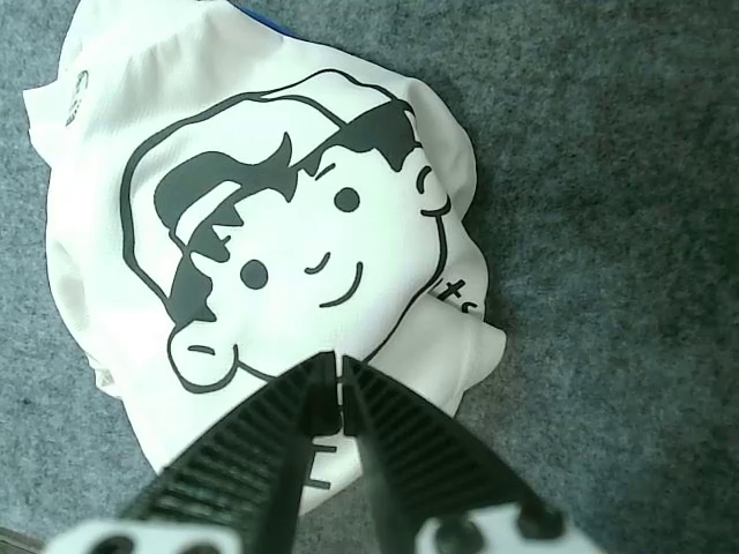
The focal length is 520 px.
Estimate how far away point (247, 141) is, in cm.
21.2
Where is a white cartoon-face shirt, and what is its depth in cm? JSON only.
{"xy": [260, 191], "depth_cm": 19.9}
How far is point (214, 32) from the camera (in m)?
0.219
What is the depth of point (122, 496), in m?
0.282
